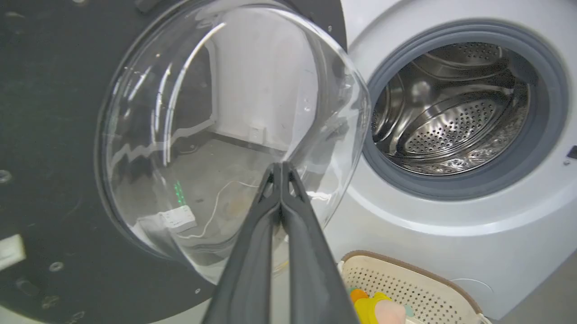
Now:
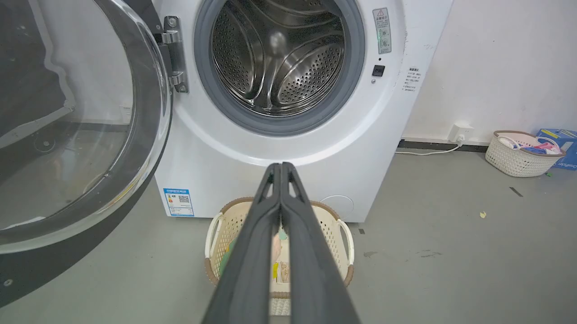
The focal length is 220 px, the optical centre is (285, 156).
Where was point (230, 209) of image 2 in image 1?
[350, 259]
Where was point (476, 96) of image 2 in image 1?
out of view
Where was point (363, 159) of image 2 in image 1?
[526, 248]
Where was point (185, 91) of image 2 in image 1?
[339, 138]
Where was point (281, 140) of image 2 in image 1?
[425, 202]
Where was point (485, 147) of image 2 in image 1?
out of view
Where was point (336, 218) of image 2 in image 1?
[476, 311]
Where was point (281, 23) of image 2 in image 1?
[431, 73]
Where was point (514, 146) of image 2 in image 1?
out of view
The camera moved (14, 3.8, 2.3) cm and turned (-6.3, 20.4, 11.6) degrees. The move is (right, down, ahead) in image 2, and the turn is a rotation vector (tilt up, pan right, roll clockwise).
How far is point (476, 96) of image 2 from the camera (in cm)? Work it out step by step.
Match in image 1: out of view, so can't triangulate
Depth by eye ≈ 102.1 cm
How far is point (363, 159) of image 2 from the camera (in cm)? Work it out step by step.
Match in image 1: (526, 248)
Lens distortion: too large to triangulate
Depth by eye ≈ 54.7 cm
